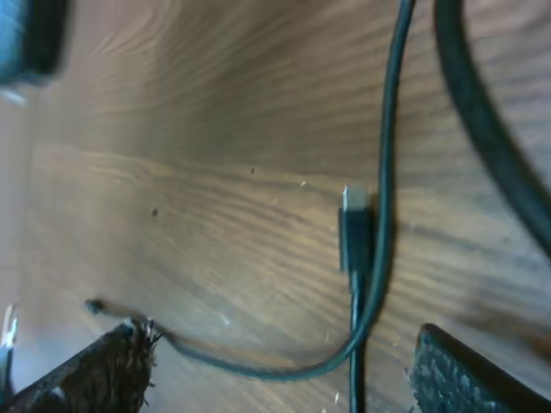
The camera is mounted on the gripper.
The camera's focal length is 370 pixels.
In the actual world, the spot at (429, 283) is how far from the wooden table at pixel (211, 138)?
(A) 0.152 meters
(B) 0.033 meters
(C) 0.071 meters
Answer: (A)
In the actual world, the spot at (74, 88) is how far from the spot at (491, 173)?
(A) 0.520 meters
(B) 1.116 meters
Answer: (A)
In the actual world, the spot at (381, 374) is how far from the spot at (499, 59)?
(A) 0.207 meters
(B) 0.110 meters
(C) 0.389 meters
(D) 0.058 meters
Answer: (B)
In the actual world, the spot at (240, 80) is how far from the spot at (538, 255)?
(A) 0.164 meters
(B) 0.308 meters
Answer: (A)
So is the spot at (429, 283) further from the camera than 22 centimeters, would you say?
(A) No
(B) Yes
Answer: (A)
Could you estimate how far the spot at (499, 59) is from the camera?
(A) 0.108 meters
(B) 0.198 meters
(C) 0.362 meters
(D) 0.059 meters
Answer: (A)
